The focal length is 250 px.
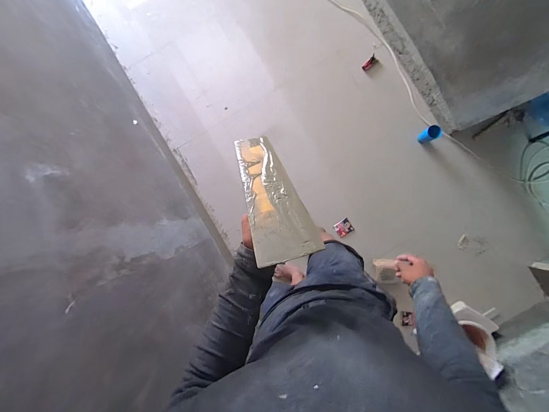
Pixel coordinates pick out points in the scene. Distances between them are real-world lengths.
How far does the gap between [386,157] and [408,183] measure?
0.228 metres

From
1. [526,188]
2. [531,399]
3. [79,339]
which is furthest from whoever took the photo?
[526,188]

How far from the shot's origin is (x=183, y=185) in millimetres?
1363

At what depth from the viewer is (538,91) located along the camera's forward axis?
92.9 centimetres

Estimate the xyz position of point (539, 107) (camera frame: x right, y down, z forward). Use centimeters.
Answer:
(139.1, -51.5, 128.6)

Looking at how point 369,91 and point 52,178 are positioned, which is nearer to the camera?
point 52,178

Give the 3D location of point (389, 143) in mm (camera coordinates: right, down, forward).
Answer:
(764, -413, 1627)

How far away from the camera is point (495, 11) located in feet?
2.963

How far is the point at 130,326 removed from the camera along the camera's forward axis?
0.512 metres

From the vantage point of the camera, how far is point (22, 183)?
46.8 centimetres

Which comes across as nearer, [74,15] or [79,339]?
[79,339]

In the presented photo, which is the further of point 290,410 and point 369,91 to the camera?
point 369,91

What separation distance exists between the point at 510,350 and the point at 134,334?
1756mm

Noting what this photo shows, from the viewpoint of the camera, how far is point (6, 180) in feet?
1.453

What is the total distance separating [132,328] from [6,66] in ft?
2.337

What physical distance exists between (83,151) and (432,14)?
1.524 meters

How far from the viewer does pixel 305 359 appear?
0.987 ft

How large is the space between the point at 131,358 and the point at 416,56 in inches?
68.93

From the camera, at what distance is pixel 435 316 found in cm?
50.1

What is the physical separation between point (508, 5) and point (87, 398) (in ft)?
5.101

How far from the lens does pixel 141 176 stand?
3.165 feet

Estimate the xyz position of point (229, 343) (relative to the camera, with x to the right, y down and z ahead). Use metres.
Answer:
(-0.077, 0.236, 0.422)

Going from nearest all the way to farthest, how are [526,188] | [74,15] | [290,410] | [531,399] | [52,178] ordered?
[290,410] → [52,178] → [531,399] → [74,15] → [526,188]
